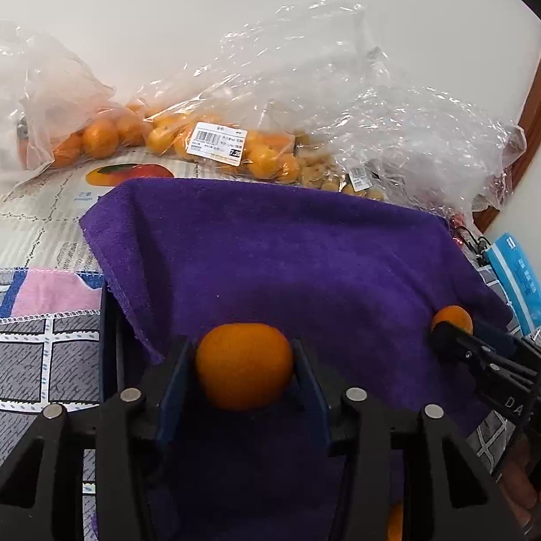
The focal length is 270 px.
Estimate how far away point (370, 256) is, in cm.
22.4
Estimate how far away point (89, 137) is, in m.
0.213
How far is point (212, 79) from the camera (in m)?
0.225
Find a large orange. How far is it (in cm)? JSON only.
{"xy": [243, 362], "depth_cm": 9.5}
